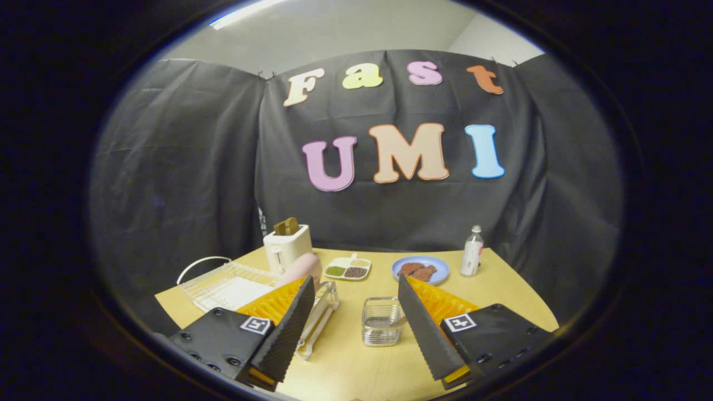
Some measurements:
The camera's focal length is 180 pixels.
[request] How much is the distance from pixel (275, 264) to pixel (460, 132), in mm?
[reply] About 1022 mm.
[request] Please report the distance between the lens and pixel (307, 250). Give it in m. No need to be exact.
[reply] Its depth is about 0.68 m.
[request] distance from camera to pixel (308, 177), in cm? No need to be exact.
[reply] About 100 cm.
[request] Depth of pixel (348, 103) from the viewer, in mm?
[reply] About 887 mm from the camera.
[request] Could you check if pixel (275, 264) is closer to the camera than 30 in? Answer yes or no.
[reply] yes
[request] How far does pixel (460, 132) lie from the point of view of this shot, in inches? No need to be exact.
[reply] The camera is 28 in from pixel (460, 132).
